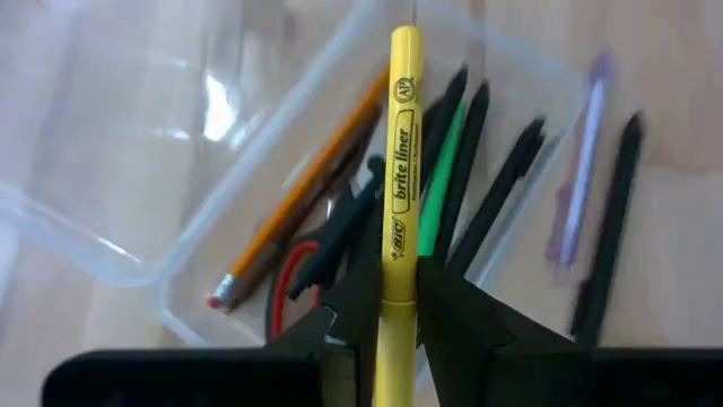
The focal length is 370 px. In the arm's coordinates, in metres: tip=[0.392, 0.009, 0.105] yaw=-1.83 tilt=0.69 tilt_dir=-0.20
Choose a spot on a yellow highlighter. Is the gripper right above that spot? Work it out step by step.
Yellow highlighter: pixel (398, 170)
Spot straight below the gripper: (398, 271)
Offset right in the picture ≈ 0.000 m
Offset up in the picture ≈ 0.024 m
Picture right, in the arm's axes = (cos(yaw), sin(yaw)) = (cos(-1.83), sin(-1.83)) = (-0.256, -0.967)
Picture up, in the arm's axes = (-sin(yaw), cos(yaw)) = (0.967, -0.256)
Move = offset right × picture right + offset up × picture up = 0.000 × (-0.256, -0.967) + 0.024 × (0.967, -0.256) = (0.023, -0.006) m
Target = tip + move = (0.392, 0.009) + (0.023, -0.006) = (0.415, 0.003) m
Distance to move = √(0.023² + (-0.006)²) = 0.024 m
Lined up (within 0.02 m)? 0.024 ≥ 0.02, so no
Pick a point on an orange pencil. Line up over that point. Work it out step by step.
Orange pencil: pixel (292, 199)
Spot straight below the gripper: (398, 271)
Offset right in the picture ≈ -0.060 m
Offset up in the picture ≈ 0.061 m
Picture right, in the arm's axes = (cos(yaw), sin(yaw)) = (cos(-1.83), sin(-1.83)) = (-0.256, -0.967)
Picture up, in the arm's axes = (-sin(yaw), cos(yaw)) = (0.967, -0.256)
Move = offset right × picture right + offset up × picture up = -0.060 × (-0.256, -0.967) + 0.061 × (0.967, -0.256) = (0.074, 0.042) m
Target = tip + move = (0.392, 0.009) + (0.074, 0.042) = (0.466, 0.051) m
Distance to move = √(0.074² + 0.042²) = 0.085 m
Lined up already (within 0.02 m)? 0.085 ≥ 0.02, so no
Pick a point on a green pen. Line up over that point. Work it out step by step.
Green pen: pixel (436, 197)
Spot straight below the gripper: (398, 271)
Offset right in the picture ≈ 0.026 m
Offset up in the picture ≈ 0.057 m
Picture right, in the arm's axes = (cos(yaw), sin(yaw)) = (cos(-1.83), sin(-1.83)) = (-0.256, -0.967)
Picture up, in the arm's axes = (-sin(yaw), cos(yaw)) = (0.967, -0.256)
Move = offset right × picture right + offset up × picture up = 0.026 × (-0.256, -0.967) + 0.057 × (0.967, -0.256) = (0.048, -0.040) m
Target = tip + move = (0.392, 0.009) + (0.048, -0.040) = (0.440, -0.031) m
Distance to move = √(0.048² + (-0.040)²) = 0.062 m
Lined up already (within 0.02 m)? 0.062 ≥ 0.02, so no
